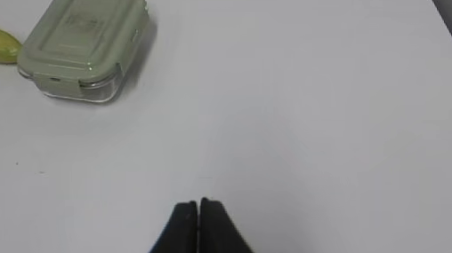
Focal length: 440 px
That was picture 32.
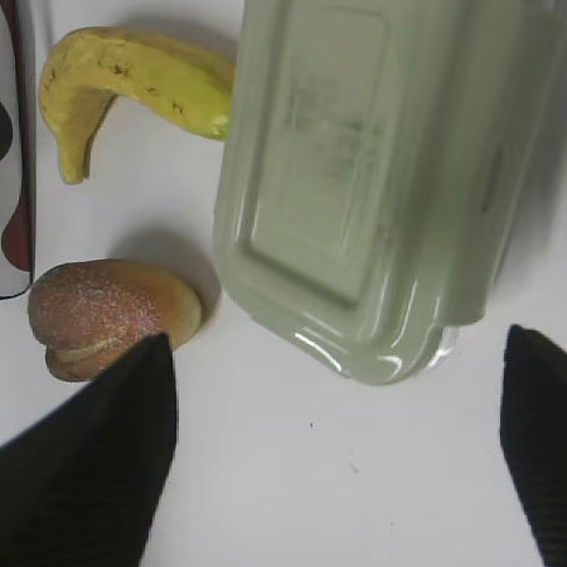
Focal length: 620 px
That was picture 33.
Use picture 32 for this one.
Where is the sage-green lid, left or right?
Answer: left
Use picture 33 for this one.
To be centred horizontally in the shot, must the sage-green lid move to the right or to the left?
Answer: left
